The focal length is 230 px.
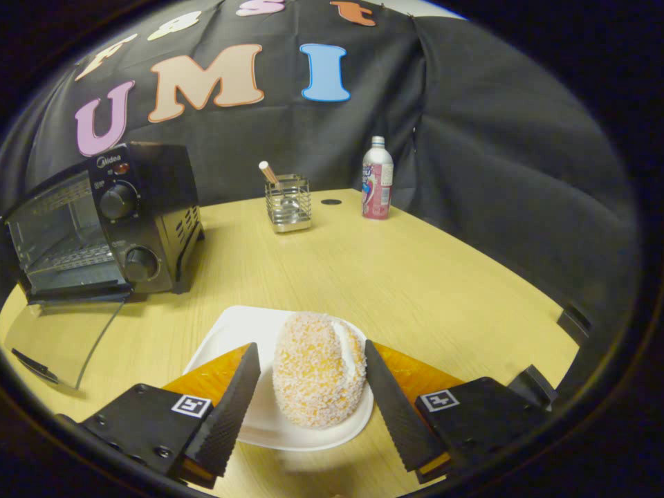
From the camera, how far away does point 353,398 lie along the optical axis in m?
0.102

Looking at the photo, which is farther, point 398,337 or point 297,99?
point 297,99

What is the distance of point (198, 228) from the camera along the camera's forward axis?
0.364 metres

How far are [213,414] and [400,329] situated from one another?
185mm

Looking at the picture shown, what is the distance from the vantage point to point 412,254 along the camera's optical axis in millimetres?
339

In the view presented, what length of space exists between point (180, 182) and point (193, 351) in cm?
27.6

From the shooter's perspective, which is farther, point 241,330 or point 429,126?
point 429,126

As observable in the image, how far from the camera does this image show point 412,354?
0.562 ft

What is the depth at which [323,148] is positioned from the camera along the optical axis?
0.655 meters

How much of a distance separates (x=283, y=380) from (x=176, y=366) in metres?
0.118

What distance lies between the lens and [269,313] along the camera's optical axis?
0.199 metres

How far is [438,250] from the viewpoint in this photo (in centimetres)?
35.8

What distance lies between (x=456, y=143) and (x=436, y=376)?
0.784 m

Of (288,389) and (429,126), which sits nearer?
(288,389)

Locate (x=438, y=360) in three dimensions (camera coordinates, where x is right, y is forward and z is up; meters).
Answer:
(0.097, 0.162, -0.110)

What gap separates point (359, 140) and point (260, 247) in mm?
568

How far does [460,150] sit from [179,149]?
0.762m

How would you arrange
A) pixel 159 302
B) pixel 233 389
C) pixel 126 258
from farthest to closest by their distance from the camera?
pixel 159 302 > pixel 126 258 > pixel 233 389

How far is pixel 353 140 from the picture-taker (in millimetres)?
670

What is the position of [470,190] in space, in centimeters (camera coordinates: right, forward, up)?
(44.7, 60.6, 21.7)

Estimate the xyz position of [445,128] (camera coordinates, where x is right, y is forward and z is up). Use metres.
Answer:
(0.401, 0.606, 0.477)

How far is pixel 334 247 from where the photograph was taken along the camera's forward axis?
13.94 inches

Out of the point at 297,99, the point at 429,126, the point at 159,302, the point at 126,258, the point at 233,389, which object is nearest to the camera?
the point at 233,389
